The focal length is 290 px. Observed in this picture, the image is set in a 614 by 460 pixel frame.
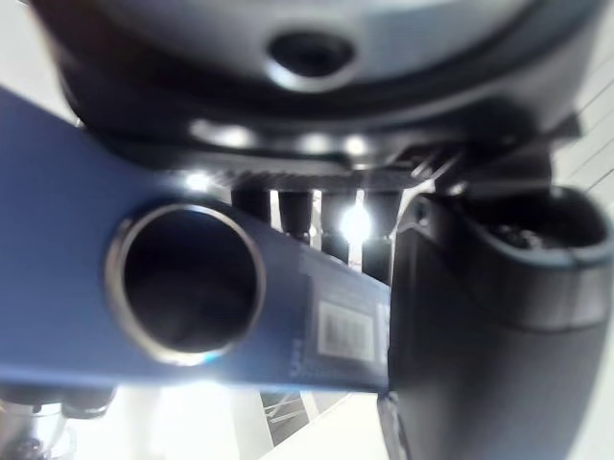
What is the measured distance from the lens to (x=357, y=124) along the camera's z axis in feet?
0.141

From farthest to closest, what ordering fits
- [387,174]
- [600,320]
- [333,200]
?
[333,200] > [387,174] > [600,320]

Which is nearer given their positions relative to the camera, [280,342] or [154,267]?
[154,267]

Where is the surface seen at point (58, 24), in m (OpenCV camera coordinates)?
(-0.031, -0.027, 0.033)

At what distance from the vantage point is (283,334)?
0.244ft

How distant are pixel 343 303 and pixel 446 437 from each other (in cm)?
4.9

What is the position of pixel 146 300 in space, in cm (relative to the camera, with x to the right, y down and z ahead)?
(-2.7, 0.8, 4.5)

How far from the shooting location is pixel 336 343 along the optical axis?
8.8 cm

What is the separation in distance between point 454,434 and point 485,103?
0.051 metres

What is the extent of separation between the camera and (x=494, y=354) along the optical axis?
4.1cm

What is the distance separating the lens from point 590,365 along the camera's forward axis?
0.037 metres

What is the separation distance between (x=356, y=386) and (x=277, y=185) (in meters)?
0.065

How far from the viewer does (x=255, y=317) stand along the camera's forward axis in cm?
6.3

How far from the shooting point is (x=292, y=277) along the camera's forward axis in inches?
3.29

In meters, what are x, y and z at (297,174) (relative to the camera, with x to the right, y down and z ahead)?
(-0.005, -0.017, 0.067)

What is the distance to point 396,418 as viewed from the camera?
0.240 feet

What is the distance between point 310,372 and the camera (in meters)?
0.077

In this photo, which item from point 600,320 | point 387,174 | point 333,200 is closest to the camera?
point 600,320

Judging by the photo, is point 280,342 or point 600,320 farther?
point 280,342

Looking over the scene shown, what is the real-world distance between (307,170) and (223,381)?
0.047 m

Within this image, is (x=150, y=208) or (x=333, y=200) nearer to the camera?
(x=150, y=208)

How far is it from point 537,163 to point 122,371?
0.068 m

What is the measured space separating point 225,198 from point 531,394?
0.248ft
